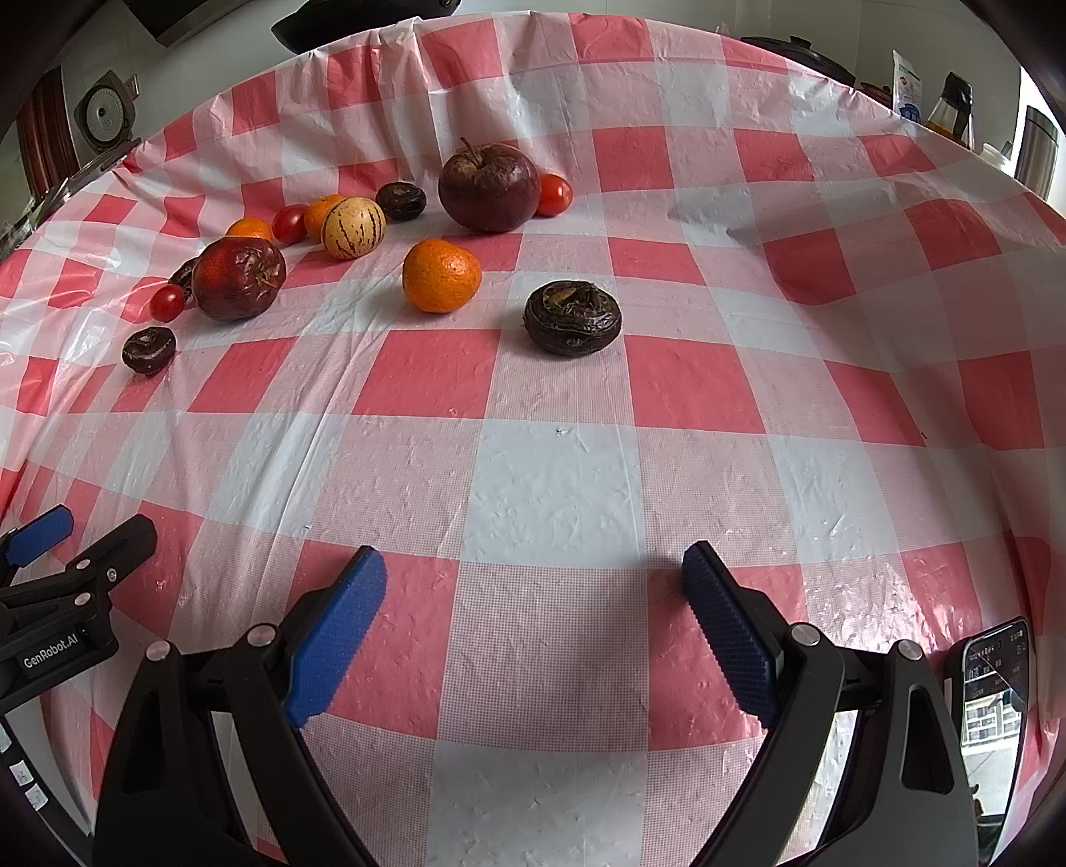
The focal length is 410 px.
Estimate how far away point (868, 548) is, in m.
0.116
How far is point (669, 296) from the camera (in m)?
0.208
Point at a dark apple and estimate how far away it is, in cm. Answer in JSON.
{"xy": [488, 189], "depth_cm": 21.4}
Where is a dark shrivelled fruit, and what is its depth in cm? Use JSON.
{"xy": [572, 317], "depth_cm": 16.2}
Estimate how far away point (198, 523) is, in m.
0.125
